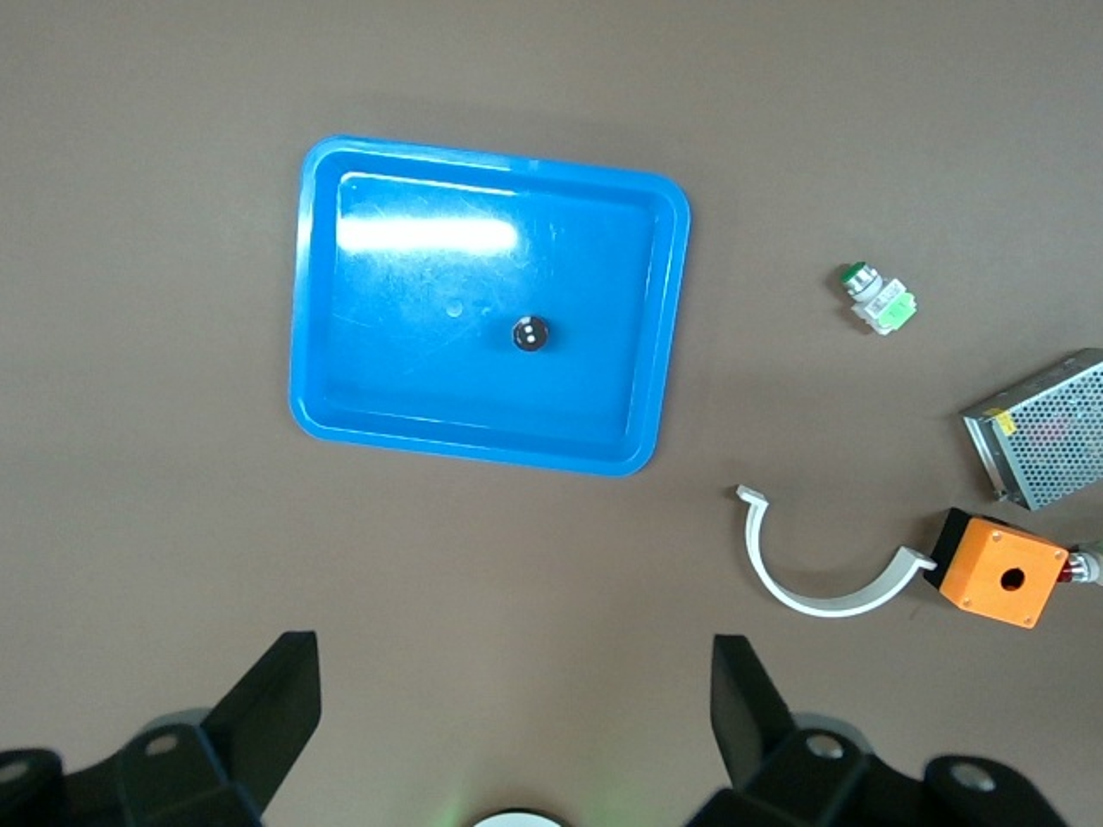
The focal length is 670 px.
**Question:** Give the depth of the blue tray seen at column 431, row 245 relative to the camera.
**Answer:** about 0.598 m

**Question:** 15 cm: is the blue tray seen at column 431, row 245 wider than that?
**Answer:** yes

